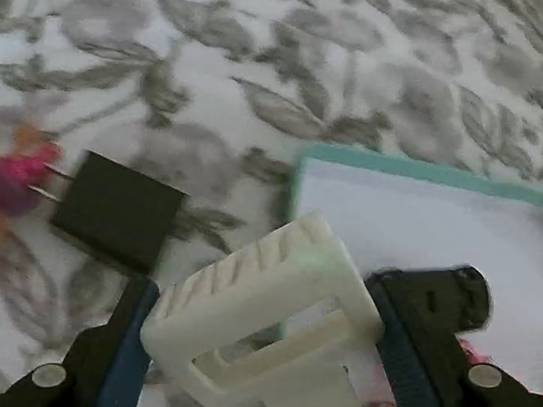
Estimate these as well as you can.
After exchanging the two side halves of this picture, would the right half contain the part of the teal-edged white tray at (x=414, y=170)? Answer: no
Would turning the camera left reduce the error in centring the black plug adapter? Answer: yes
